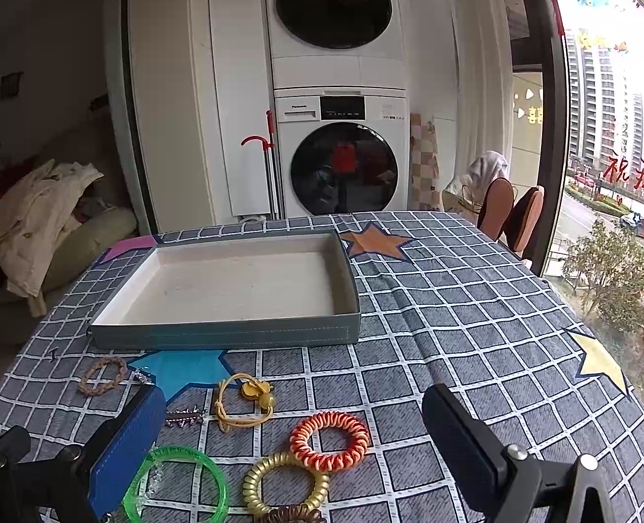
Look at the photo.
How far are the empty tray at (226, 334) and the spot at (154, 341) from each other?
It's about 3.2 inches.
Of the desk at (474, 319) and the spot at (403, 415), which is a longer way from the camera?
The desk at (474, 319) is farther.
From the camera's point of view, is the empty tray at (226, 334) or the washer at (340, 161) farther away?
The washer is the more distant one.
